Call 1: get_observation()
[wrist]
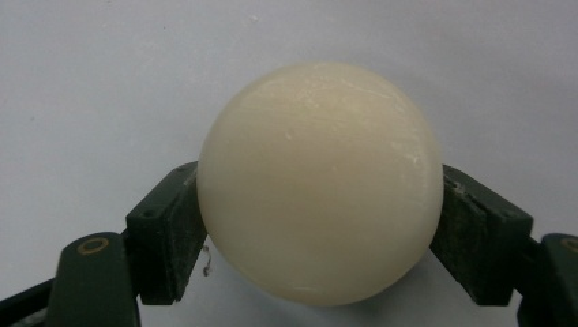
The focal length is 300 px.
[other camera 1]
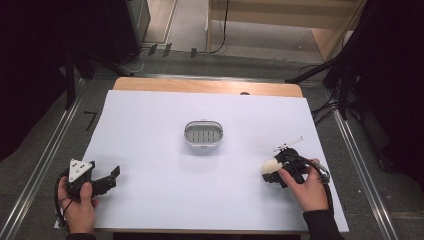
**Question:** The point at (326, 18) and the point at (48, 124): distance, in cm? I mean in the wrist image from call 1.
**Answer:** 12

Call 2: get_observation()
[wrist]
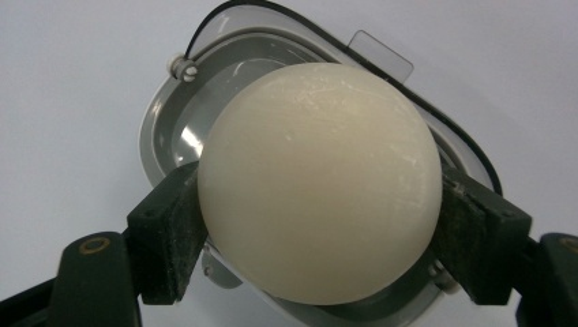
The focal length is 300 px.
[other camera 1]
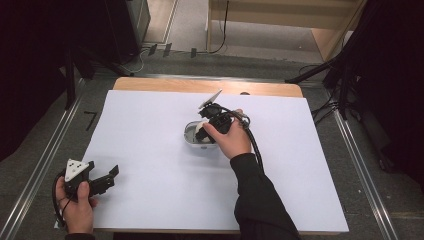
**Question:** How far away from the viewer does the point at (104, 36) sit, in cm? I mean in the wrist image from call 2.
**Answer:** 18

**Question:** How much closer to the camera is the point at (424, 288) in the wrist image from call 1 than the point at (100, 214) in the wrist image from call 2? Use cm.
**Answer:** 7

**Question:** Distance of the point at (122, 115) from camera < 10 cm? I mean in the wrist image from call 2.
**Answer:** no

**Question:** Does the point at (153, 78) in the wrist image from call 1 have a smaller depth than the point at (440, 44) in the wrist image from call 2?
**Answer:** yes

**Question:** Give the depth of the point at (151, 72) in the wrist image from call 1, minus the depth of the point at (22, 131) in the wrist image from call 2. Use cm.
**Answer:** -7

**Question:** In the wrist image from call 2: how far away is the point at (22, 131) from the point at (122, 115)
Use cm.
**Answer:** 7

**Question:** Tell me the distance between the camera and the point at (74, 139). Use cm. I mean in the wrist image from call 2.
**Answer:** 18

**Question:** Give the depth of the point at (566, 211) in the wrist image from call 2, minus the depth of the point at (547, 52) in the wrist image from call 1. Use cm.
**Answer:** 4

